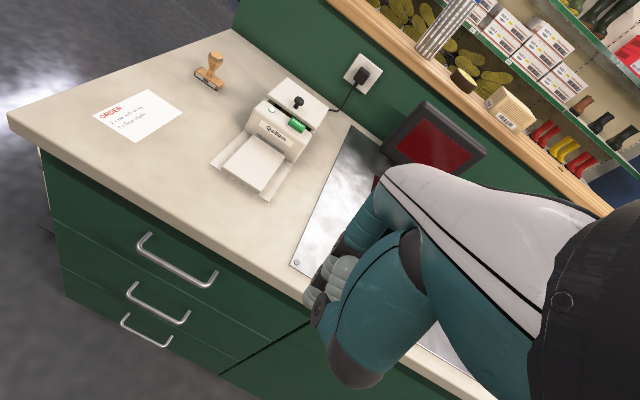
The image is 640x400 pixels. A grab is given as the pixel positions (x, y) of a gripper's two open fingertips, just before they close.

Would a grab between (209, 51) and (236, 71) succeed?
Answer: No

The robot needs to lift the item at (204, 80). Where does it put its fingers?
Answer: [[199, 55], [228, 76]]

